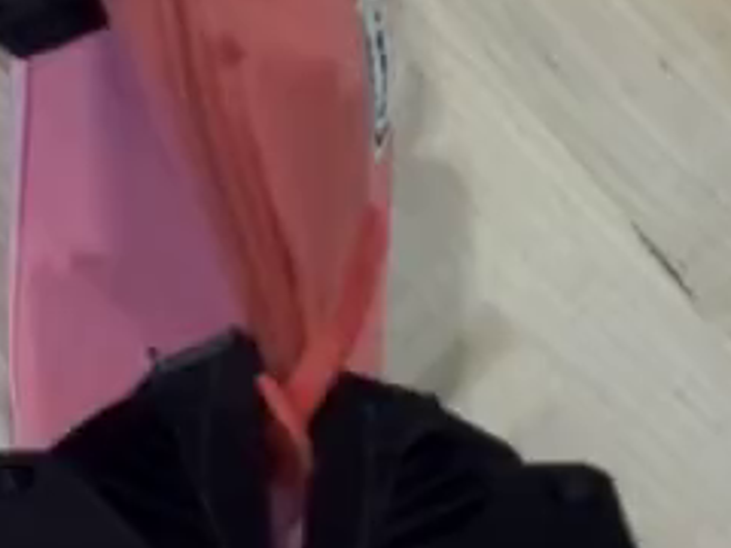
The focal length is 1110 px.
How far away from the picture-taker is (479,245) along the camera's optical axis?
0.32 meters

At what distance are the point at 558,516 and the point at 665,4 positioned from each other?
18.4cm

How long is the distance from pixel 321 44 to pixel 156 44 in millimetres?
29

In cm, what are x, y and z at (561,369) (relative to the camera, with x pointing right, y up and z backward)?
(5.8, -2.9, -33.4)

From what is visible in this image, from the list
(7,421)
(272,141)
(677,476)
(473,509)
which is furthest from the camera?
(677,476)

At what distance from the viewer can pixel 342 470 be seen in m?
0.17

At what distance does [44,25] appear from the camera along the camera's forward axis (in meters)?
0.17

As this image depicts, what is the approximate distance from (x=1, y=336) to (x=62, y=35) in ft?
0.49

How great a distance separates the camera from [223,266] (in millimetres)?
189

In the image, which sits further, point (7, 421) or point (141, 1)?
point (7, 421)

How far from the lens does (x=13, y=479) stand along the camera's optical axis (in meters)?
0.16

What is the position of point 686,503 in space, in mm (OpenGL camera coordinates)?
(102, -74, -360)

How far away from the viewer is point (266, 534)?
0.16m

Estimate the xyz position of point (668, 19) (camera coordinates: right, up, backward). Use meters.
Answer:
(0.079, 0.067, -0.303)

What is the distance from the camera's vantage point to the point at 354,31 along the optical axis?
0.20 metres

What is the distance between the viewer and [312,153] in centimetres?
19.2

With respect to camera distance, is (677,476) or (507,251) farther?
(677,476)

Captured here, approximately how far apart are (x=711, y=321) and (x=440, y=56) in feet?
0.39

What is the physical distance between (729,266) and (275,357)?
0.19 meters

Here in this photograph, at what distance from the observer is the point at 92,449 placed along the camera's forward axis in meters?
0.17

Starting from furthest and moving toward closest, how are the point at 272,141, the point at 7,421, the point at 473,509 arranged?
1. the point at 7,421
2. the point at 272,141
3. the point at 473,509
